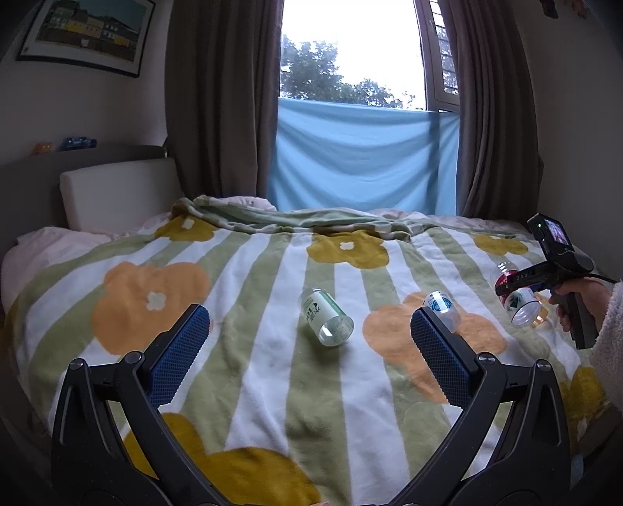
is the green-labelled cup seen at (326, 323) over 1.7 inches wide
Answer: yes
